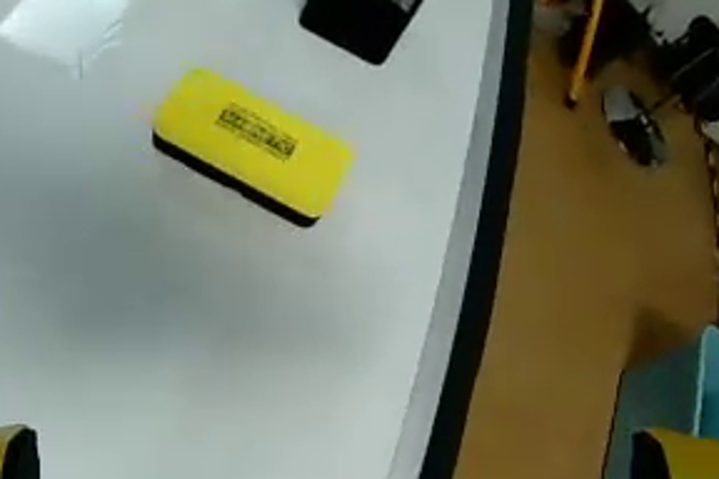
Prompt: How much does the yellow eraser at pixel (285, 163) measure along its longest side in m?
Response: about 0.110 m

